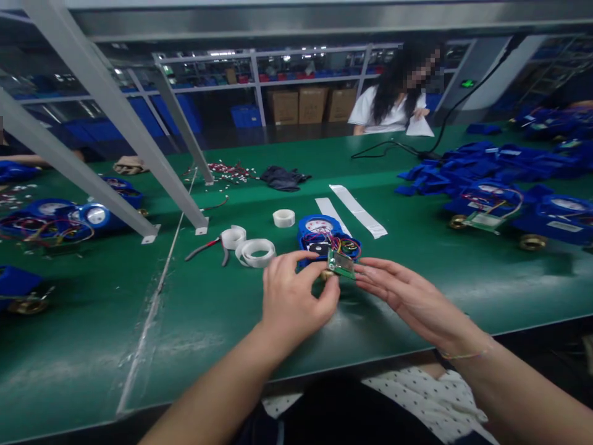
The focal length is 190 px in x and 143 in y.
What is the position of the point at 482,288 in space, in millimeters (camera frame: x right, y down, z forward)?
(355, 169, 388)

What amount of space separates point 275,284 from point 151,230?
47.2 centimetres

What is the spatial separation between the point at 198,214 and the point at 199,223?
39 mm

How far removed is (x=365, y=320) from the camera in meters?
0.344

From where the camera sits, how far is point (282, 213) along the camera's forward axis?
51.7cm

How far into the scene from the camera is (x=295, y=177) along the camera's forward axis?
0.695 m

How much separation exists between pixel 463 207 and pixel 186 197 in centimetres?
67.7

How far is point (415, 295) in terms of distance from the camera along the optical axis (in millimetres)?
235

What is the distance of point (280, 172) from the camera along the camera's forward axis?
2.278 ft

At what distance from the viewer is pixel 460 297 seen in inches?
14.58

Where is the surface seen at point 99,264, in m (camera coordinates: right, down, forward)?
(-0.486, 0.136, 0.437)

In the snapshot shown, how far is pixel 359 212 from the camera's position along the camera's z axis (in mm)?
577

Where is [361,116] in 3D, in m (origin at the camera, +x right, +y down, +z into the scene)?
(0.416, -0.908, 1.294)

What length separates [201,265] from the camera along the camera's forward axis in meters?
0.428

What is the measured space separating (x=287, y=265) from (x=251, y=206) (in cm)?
40.9

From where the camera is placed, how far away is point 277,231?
543mm

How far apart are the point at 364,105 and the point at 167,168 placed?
1.396 m

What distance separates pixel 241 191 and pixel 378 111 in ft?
3.919
